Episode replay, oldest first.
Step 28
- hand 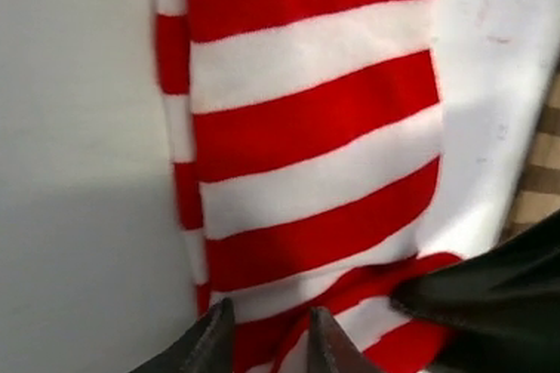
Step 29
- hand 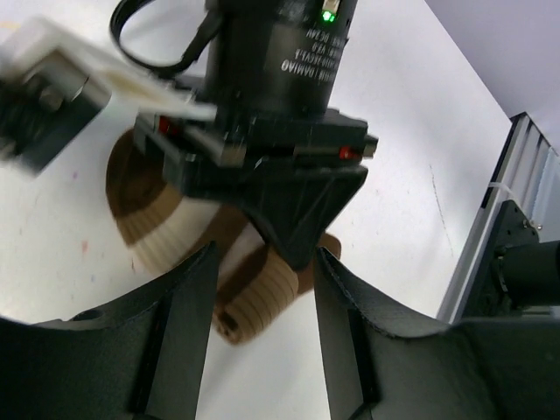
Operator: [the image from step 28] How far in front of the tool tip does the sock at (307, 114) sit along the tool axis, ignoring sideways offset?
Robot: Approximately 3.0 cm
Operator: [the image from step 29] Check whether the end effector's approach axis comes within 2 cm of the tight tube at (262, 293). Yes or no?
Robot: No
